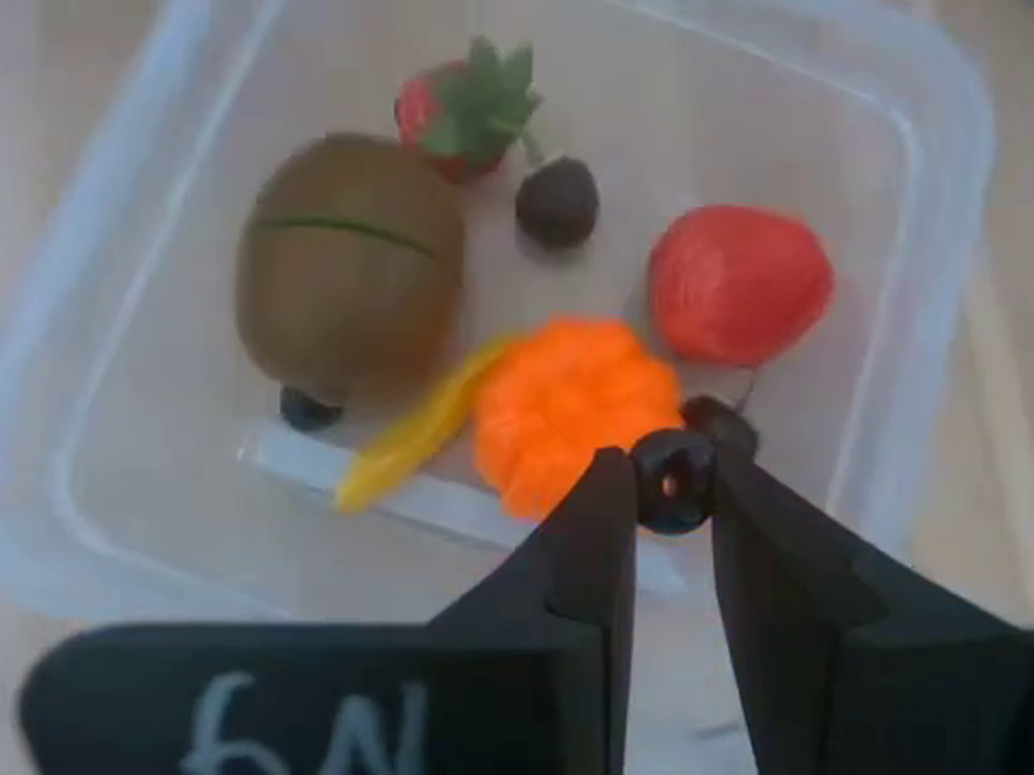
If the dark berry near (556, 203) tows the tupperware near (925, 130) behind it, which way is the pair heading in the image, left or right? left
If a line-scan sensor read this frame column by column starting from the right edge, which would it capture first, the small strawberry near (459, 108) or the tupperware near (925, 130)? the tupperware
